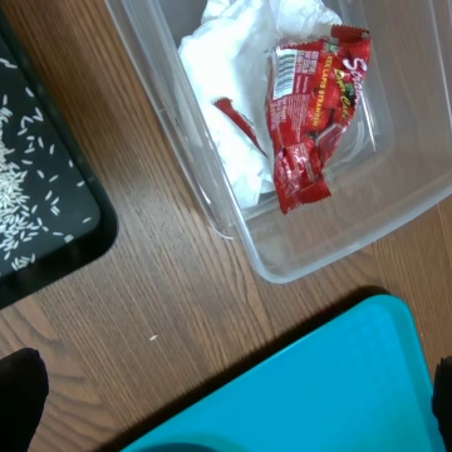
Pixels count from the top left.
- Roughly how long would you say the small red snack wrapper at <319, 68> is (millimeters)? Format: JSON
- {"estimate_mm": 114}
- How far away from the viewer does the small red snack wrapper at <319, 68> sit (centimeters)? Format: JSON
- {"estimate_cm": 26.7}
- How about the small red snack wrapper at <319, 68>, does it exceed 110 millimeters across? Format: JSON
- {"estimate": false}
